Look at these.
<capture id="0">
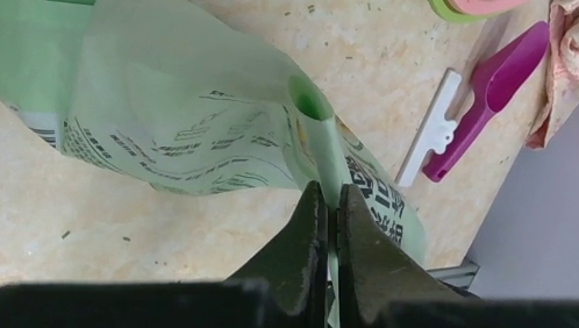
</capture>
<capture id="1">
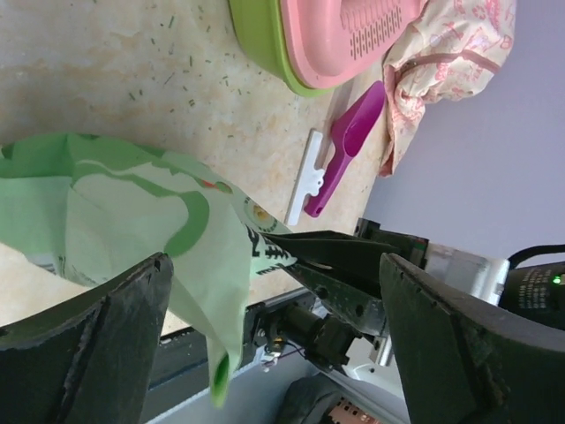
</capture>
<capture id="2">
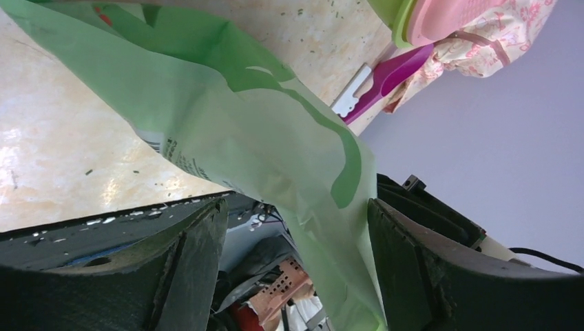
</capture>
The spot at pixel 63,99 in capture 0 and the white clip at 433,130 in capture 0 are 16.7 inches apart.
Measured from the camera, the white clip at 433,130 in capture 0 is 23.0 inches away.
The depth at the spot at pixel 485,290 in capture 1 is 6.4 inches.
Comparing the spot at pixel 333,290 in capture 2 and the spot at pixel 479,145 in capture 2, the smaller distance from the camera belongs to the spot at pixel 333,290 in capture 2.
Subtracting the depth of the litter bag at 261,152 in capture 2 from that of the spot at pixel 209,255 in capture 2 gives -0.9 inches.
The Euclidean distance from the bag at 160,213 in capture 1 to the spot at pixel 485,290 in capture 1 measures 6.0 inches.
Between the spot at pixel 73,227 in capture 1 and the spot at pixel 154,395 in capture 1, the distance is 13.6 inches.
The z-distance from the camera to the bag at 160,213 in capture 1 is 7.5 inches.
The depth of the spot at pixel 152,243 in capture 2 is 3.5 inches.
